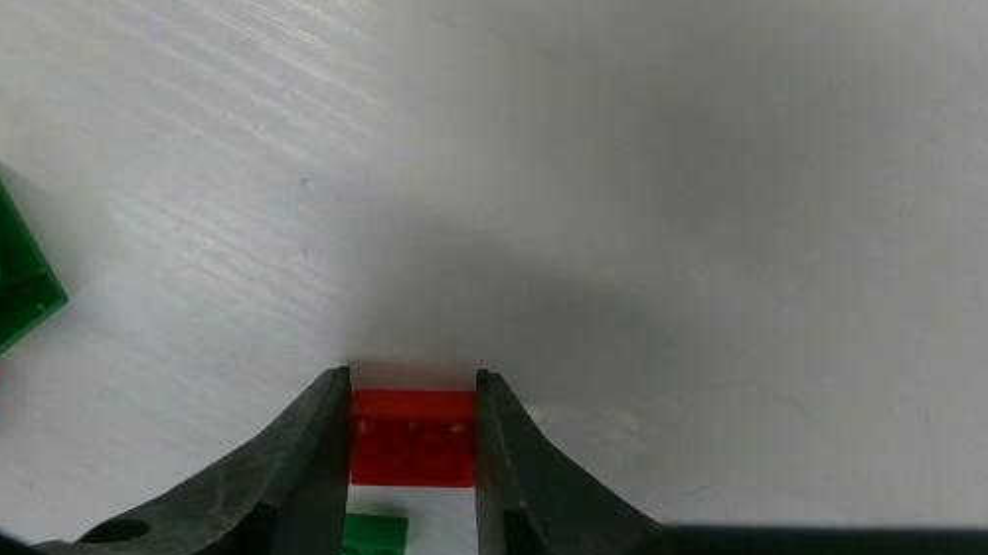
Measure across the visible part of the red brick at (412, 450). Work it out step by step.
Actual size ≈ 1.8 cm
Edge pixels: (411, 487), (414, 391)
Size in the image = sqrt((414 - 411)^2 + (487 - 391)^2) = 96 px
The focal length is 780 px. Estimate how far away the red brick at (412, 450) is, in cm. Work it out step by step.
Depth = focal length * actual size / size in the image = 780 * 1.8 / 96 = 14.6 cm
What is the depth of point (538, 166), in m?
0.13
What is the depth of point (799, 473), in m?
0.15
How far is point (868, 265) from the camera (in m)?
0.14
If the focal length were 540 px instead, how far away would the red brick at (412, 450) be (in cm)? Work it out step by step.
Depth = focal length * actual size / size in the image = 540 * 1.8 / 96 = 10.1 cm
